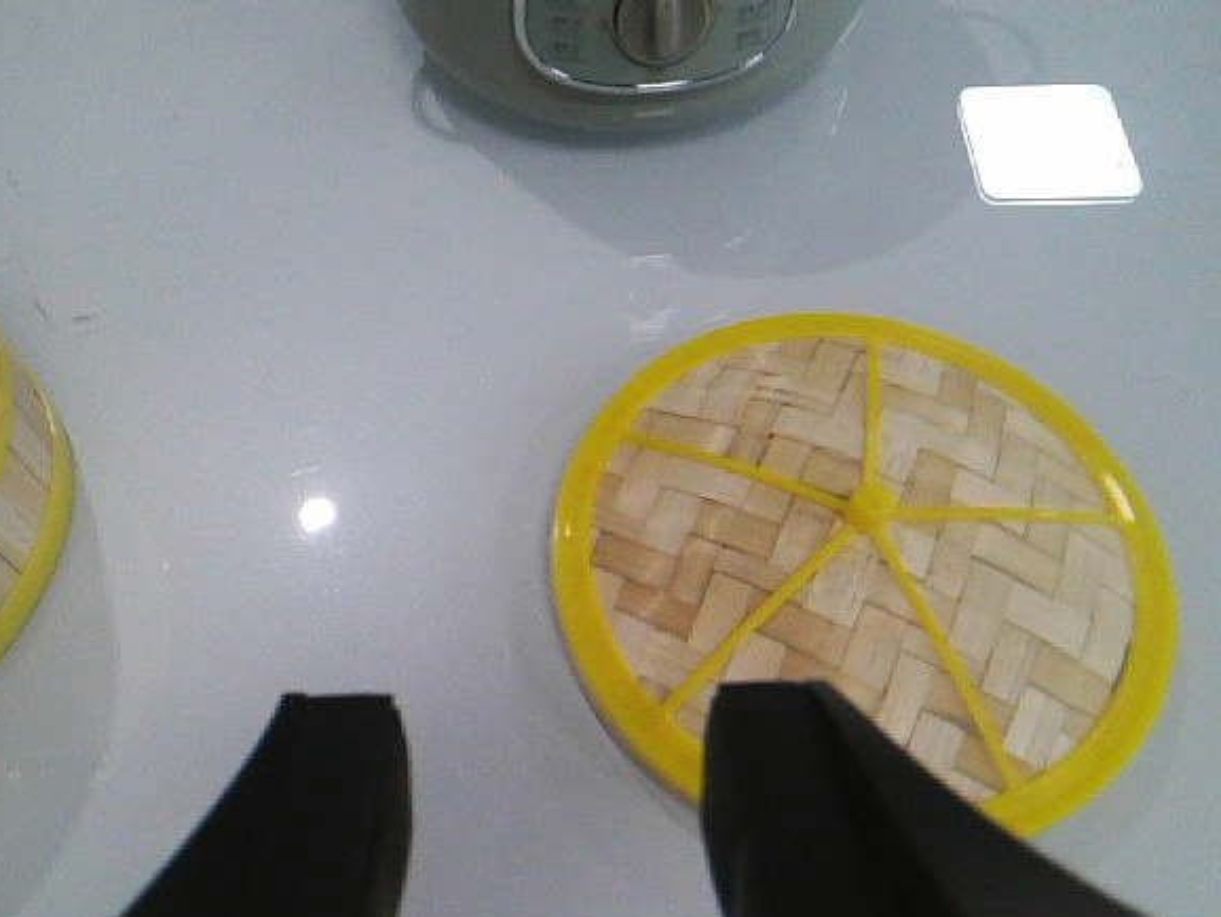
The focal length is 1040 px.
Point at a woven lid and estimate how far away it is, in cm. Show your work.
Location: (848, 501)
Opposite edges: (557, 534), (1172, 598)
Apparent size = sqrt((1172 - 557)^2 + (598 - 534)^2) = 618 px
True size ≈ 22.0 cm
Distance from the camera = focal length * true size / apparent size = 1040 * 22.0 / 618 = 37.0 cm
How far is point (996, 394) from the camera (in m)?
0.413
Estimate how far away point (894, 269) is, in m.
0.477
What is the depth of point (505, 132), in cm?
53.3
